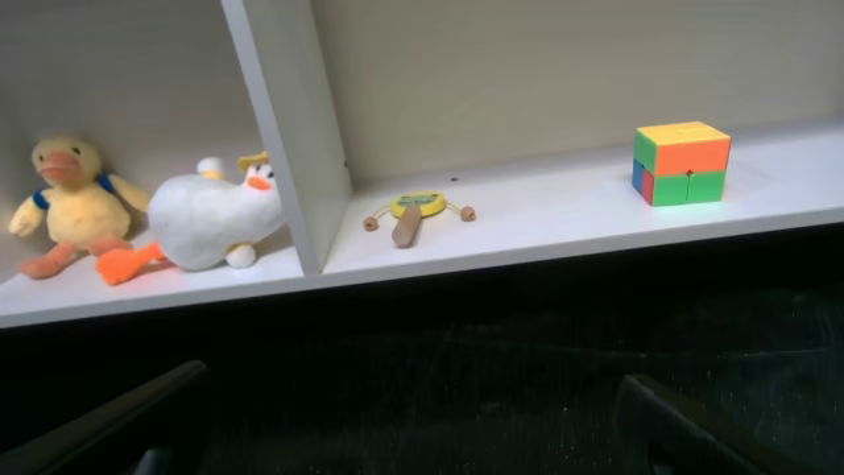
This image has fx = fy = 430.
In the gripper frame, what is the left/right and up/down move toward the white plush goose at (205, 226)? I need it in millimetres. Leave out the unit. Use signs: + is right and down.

[-170, 73]

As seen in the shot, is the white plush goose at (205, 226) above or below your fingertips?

above

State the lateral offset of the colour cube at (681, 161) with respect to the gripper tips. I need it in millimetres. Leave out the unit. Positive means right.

192

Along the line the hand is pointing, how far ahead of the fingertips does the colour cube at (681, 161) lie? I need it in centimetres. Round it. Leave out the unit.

24

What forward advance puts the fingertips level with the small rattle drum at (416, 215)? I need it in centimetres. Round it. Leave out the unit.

27

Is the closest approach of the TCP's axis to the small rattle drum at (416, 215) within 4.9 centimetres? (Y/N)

N

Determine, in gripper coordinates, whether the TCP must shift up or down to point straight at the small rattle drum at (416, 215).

down

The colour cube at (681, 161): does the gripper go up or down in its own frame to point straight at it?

down

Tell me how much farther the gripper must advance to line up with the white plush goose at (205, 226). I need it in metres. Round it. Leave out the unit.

0.22

